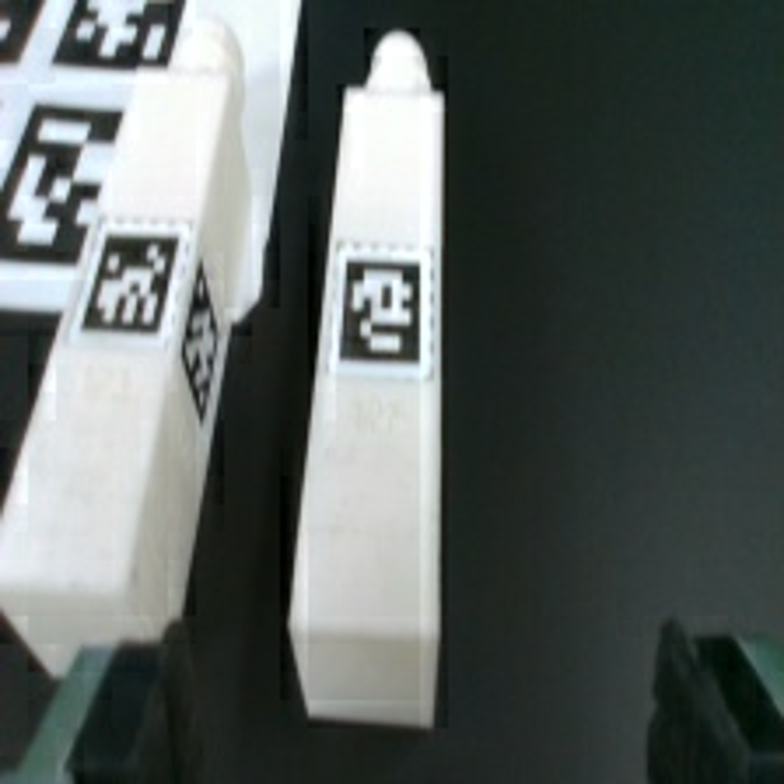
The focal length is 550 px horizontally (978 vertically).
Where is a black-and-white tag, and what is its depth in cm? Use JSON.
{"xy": [99, 33], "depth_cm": 23.6}
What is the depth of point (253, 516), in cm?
15.6
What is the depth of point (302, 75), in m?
0.225
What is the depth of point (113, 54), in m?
0.231
